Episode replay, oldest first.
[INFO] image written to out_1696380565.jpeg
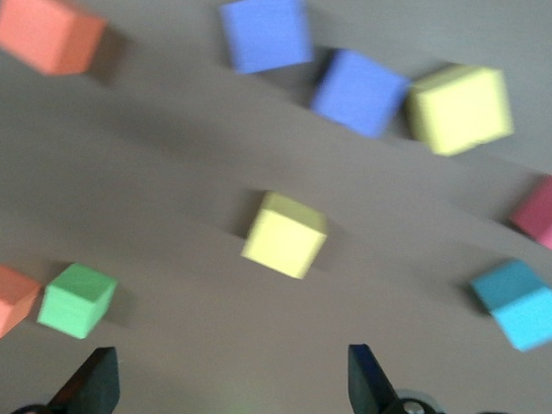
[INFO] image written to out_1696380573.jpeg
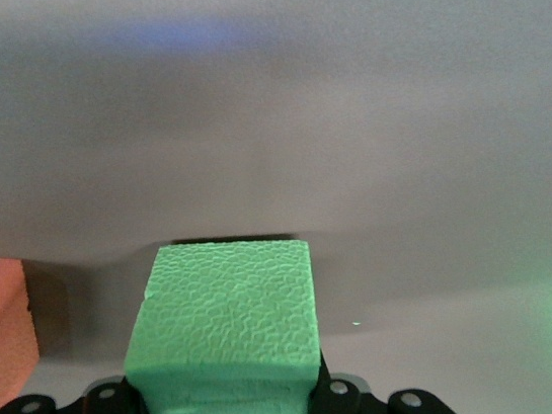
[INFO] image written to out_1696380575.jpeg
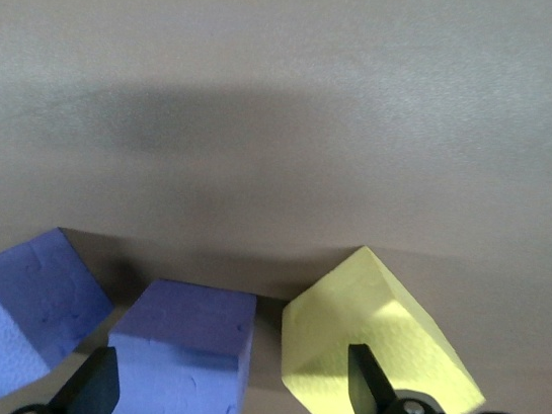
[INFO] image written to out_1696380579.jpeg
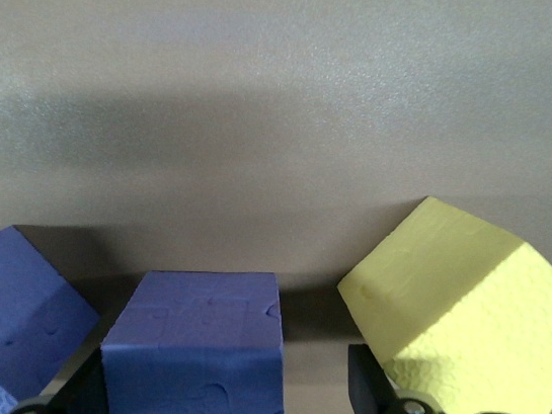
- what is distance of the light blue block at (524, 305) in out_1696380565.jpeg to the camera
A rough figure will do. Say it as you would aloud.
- Forty-one centimetres.
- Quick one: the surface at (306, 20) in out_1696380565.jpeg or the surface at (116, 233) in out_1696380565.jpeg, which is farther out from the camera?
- The surface at (116, 233) in out_1696380565.jpeg.
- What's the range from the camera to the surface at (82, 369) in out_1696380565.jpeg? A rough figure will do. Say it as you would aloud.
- Thirteen centimetres.
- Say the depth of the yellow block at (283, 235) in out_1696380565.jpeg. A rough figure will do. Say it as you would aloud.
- Forty centimetres.
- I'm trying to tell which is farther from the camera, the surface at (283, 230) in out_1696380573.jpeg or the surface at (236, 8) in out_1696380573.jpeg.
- The surface at (283, 230) in out_1696380573.jpeg.
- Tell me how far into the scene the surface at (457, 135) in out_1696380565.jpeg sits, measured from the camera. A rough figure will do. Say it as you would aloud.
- Thirty-five centimetres.
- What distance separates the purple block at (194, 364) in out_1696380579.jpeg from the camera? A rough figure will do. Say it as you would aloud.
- Thirteen centimetres.
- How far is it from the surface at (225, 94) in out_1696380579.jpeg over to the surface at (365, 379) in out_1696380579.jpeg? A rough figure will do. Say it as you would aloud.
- Twelve centimetres.
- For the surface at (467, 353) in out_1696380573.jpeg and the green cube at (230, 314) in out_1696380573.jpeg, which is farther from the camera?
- The surface at (467, 353) in out_1696380573.jpeg.
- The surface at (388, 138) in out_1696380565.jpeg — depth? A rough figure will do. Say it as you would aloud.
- Forty-two centimetres.
